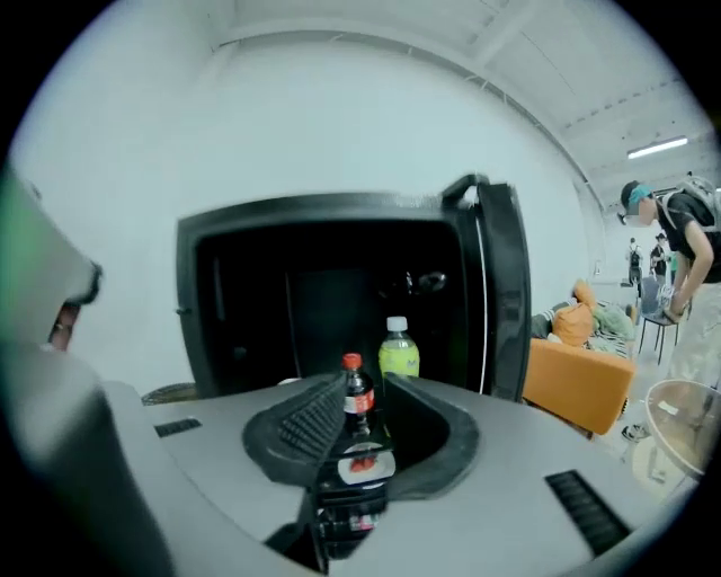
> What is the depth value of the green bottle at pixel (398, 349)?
0.236 metres.
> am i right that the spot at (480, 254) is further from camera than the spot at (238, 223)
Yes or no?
Yes.
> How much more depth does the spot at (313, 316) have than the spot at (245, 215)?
0.311 metres.
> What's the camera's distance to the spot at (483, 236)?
0.164 metres.
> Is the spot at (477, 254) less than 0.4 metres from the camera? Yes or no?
Yes.
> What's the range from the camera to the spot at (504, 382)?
0.149 metres.
